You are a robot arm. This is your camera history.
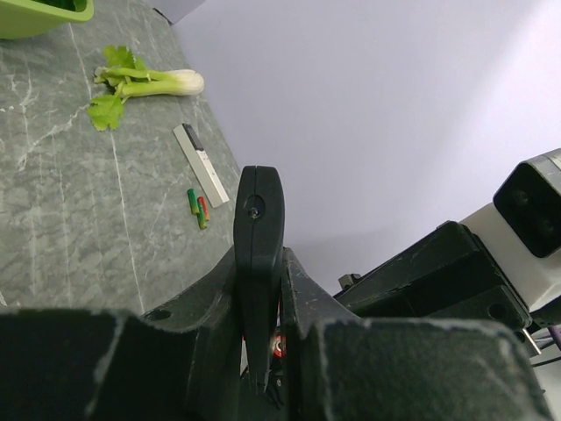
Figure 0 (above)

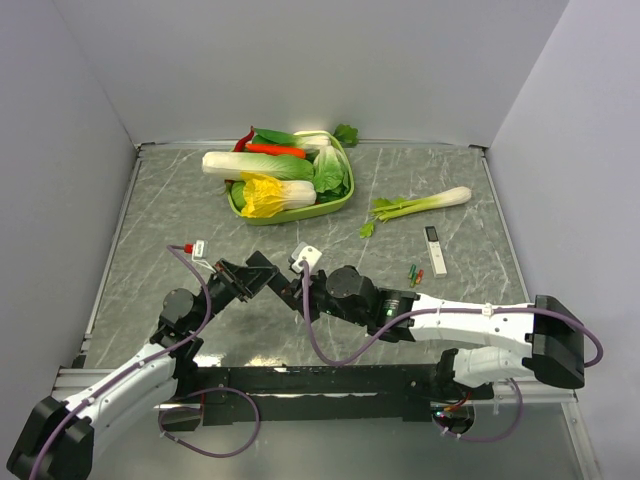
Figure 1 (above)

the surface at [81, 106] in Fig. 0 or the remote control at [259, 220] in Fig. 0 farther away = surface at [81, 106] in Fig. 0
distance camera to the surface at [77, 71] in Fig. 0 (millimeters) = 422
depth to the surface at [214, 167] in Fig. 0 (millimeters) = 679
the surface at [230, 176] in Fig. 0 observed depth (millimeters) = 733
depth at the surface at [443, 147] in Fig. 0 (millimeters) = 738
